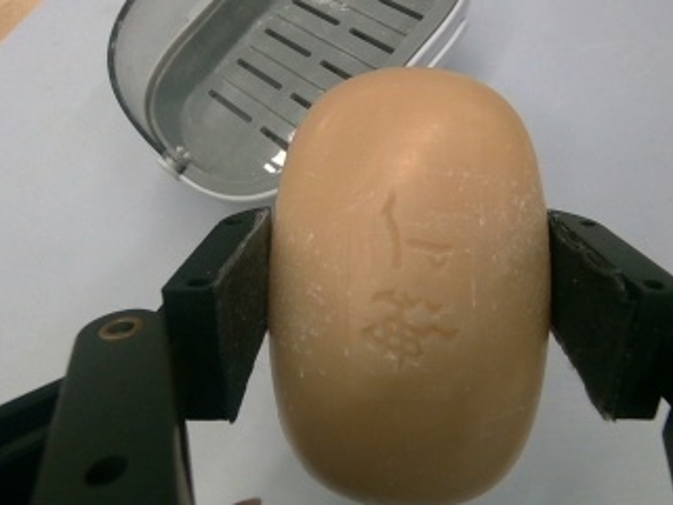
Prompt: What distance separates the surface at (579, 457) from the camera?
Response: 167 mm.

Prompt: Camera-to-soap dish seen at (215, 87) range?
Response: 178 mm.

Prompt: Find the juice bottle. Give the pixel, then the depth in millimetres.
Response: I can't tell, because I don't see any juice bottle.

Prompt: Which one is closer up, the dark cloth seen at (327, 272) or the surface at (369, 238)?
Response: I can't tell, because I don't see any dark cloth.

